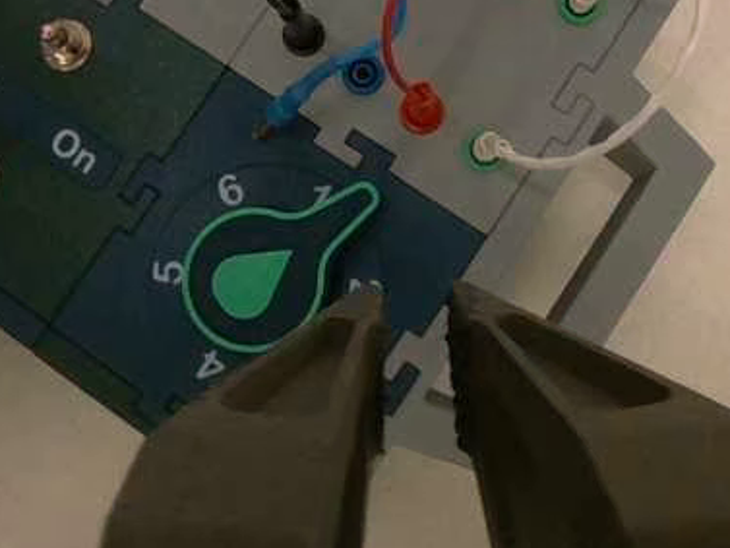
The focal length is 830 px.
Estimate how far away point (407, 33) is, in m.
0.264
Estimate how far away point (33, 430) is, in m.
0.339
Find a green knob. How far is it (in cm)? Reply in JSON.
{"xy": [262, 275], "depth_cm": 23.5}
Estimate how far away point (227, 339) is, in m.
0.233
